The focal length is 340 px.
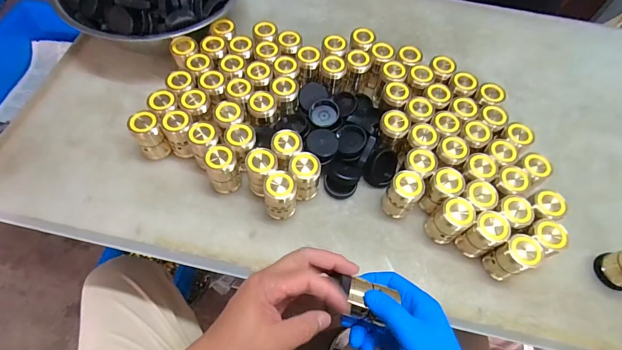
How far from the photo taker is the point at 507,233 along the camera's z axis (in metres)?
0.380

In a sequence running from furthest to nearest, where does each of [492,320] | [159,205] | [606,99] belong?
1. [606,99]
2. [159,205]
3. [492,320]

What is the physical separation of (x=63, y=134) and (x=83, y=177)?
0.078 m

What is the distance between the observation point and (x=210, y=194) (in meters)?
0.454

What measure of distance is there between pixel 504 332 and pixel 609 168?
29.7cm

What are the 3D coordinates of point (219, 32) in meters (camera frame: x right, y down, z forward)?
(-0.136, -0.213, 0.510)

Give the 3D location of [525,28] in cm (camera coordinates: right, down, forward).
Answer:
(39.1, -26.7, 62.3)

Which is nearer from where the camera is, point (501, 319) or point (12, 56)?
point (501, 319)

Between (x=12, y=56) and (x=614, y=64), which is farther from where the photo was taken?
(x=12, y=56)

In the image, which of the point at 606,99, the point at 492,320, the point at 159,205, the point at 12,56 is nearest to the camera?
the point at 492,320

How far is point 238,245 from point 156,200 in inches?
4.93

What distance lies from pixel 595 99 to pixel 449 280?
1.353ft

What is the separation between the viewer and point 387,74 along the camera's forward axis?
1.619ft

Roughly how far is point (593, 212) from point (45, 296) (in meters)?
1.418

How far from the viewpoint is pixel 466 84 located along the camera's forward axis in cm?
48.6

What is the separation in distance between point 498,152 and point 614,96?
310 mm

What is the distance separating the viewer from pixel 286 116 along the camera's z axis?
19.39 inches

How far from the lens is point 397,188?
40.5 cm

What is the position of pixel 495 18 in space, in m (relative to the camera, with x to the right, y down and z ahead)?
(0.340, -0.289, 0.632)

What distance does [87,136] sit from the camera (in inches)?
19.04

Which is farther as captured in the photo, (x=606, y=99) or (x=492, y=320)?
(x=606, y=99)

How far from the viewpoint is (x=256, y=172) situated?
0.412 meters

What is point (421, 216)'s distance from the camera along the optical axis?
45.2 centimetres
